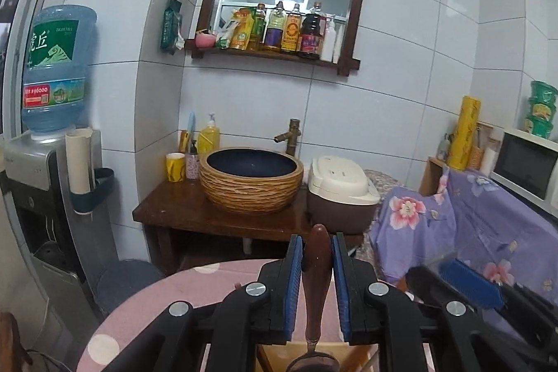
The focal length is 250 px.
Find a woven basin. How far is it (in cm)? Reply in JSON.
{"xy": [250, 183], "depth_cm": 74.0}
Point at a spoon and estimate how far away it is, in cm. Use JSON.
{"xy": [315, 317], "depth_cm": 13.1}
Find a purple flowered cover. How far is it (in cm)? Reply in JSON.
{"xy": [501, 230], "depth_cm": 73.5}
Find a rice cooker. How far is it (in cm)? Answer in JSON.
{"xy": [342, 197], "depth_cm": 73.5}
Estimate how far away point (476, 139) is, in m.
1.058
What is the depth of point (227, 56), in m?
0.980
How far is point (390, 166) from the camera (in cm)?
128.2
